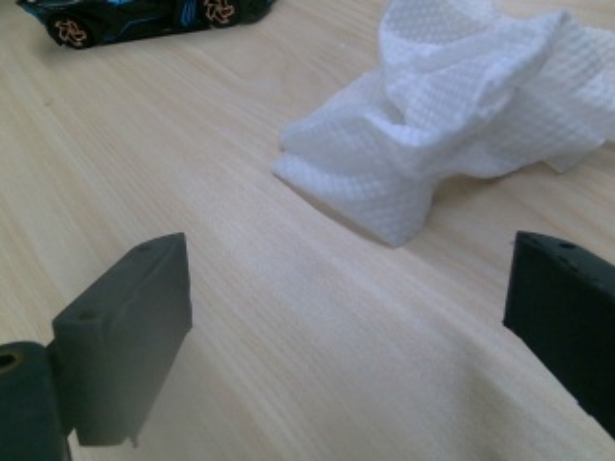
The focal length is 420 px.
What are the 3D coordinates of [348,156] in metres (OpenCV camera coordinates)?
(0.014, -0.026, 0.145)

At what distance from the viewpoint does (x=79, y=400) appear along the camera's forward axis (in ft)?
0.212

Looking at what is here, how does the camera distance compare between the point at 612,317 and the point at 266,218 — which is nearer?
the point at 612,317

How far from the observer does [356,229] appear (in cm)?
15.5

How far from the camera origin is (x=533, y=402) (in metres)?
0.116

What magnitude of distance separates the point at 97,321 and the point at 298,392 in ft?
0.262

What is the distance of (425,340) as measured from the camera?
129 millimetres

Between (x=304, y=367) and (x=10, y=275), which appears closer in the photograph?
(x=304, y=367)

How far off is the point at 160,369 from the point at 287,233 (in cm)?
8.3

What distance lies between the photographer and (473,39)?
14.1cm

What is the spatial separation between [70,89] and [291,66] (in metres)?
0.126

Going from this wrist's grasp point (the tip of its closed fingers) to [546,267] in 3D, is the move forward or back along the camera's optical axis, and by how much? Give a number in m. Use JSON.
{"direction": "back", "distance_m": 0.030}

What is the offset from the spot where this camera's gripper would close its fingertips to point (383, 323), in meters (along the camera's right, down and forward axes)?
(0.015, 0.024, 0.022)

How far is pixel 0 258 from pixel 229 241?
0.326 feet

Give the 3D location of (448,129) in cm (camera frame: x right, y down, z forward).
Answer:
(4.1, -2.9, 12.0)

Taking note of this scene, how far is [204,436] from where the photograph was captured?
12.5 cm

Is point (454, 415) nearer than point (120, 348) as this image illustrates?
No

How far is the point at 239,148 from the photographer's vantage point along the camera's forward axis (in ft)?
0.611

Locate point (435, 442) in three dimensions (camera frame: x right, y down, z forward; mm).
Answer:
(35, 59, 114)

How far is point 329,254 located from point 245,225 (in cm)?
3.6

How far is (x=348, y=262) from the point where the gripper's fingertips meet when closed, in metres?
0.037

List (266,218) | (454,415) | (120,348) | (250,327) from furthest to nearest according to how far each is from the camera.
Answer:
(266,218), (250,327), (454,415), (120,348)

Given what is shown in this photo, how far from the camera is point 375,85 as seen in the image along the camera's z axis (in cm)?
19.5

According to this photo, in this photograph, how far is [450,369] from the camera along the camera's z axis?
124 mm

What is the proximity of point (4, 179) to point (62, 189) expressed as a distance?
0.035 metres

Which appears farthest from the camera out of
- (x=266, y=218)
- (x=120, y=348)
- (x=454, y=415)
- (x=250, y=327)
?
(x=266, y=218)

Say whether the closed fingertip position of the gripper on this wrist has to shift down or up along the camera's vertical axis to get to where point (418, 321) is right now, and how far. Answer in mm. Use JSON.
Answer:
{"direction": "down", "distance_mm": 23}
